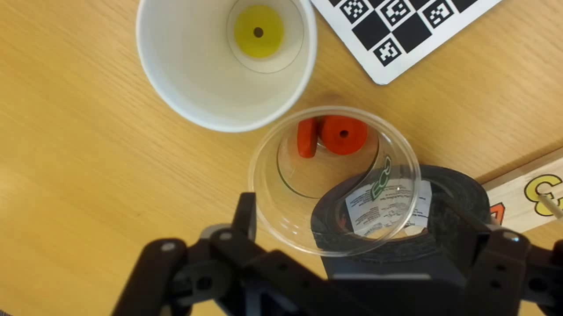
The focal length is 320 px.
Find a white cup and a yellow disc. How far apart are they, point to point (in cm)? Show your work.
White cup: at (231, 90), depth ≈ 22.1 cm
Yellow disc: at (258, 24), depth ≈ 24.0 cm
Gap across the image ≈ 5.6 cm
Depth gap = 24.0 - 22.1 = 1.9 cm
Total distance = √(gap across the image² + depth gap²) = √(5.6² + 1.9²) = 5.9 cm
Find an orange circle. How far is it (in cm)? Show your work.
Pixel: (343, 133)
Opposite edges: (320, 130), (365, 141)
Apparent size = √((365 - 320)² + (141 - 130)²) = 46 px
Real size ≈ 3.8 cm
Distance = focal length × real size / apparent size = 320 × 3.8 / 46 = 26.4 cm
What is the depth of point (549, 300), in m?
0.112
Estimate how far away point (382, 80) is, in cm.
24.8
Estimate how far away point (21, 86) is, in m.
0.309
